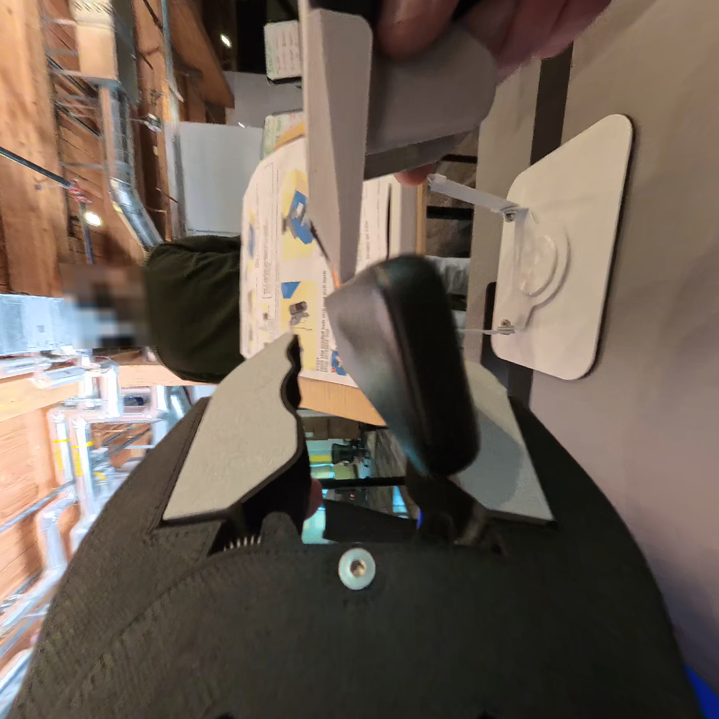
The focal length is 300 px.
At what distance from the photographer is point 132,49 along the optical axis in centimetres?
260.0

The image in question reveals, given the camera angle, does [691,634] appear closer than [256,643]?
No

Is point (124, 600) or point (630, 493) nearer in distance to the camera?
point (124, 600)

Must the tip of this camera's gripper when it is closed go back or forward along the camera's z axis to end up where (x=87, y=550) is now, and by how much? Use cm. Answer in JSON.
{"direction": "back", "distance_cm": 8.8}

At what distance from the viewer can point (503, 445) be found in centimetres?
7.5

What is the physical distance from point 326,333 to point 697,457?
0.31m

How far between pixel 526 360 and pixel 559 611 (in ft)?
1.16

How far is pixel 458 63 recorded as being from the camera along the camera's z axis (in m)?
0.09

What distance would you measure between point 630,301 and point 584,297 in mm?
39

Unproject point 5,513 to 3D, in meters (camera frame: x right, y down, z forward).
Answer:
(-2.762, 1.199, 2.353)

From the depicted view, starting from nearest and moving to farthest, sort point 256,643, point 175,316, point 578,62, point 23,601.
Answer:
1. point 256,643
2. point 578,62
3. point 175,316
4. point 23,601

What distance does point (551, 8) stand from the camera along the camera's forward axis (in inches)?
3.93

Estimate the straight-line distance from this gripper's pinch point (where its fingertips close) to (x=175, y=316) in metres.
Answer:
0.73

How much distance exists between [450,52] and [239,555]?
0.13 metres

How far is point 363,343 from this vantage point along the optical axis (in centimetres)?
6.3

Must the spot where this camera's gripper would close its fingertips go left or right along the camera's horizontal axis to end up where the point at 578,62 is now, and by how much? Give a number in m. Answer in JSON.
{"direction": "right", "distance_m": 0.206}

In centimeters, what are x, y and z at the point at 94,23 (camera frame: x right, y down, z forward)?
(-204.3, -259.6, 233.0)

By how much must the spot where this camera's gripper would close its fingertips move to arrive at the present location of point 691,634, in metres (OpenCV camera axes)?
(0.217, 0.191, 0.055)

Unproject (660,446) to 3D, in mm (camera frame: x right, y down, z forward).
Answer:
(215, 62, 216)

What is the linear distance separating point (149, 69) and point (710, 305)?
4.60 m

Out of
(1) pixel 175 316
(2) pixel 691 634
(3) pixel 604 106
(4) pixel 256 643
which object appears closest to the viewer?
(4) pixel 256 643

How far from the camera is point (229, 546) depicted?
6.2cm

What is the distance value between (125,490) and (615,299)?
32.9 cm

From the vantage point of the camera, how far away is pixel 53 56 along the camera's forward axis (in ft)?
8.69

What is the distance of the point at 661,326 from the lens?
0.705 feet

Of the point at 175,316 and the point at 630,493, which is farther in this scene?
the point at 175,316

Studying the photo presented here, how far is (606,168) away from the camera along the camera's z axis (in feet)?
0.83
